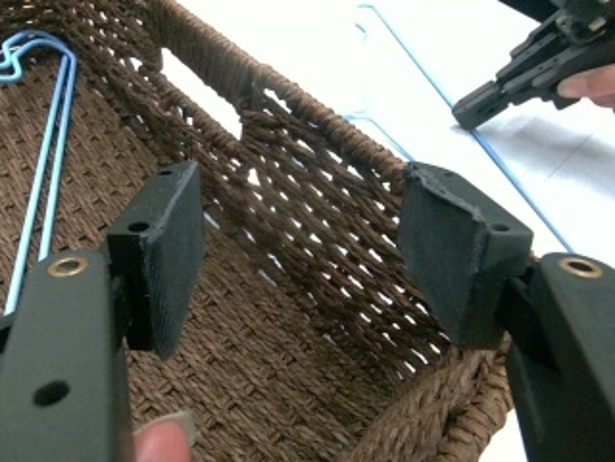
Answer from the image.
What depth does the camera see the point at 308,89 at?
Answer:
37.4 cm
Which is closer to where the photo was taken from, the point at 564,72 or the point at 122,228?
Answer:
The point at 122,228
How much distance lies between the point at 122,228 and the point at 308,68, point to point?
Answer:
35.5 cm
Camera-to-point at 308,68 range?
Answer:
39.6 cm
depth check: the point at 304,268 beyond the point at 512,43? Write 1 for yes and 0 for no.
Answer:
0
How far is the point at 308,89 located from the point at 564,72?
Answer:
19.5 cm
Tell me the distance between the camera and the point at 590,299.
Answer:
7.1 cm
What's the straight distance from the point at 512,43 over to the point at 304,268?
Answer:
45.3 cm
